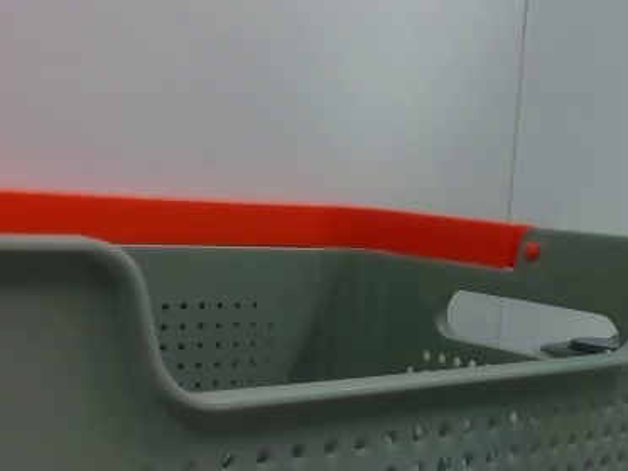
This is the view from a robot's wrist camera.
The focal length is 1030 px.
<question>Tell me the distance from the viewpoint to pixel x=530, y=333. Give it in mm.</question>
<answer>703 millimeters</answer>
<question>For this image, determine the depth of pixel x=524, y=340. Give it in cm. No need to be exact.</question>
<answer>70 centimeters</answer>
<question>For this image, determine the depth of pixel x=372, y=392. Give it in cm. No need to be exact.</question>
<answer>26 centimeters</answer>
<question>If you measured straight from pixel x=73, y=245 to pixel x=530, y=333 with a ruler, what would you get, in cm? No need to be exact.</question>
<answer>53 centimeters</answer>
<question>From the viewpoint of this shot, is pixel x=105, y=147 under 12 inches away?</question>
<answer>no</answer>
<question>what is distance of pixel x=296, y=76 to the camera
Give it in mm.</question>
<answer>571 millimeters</answer>
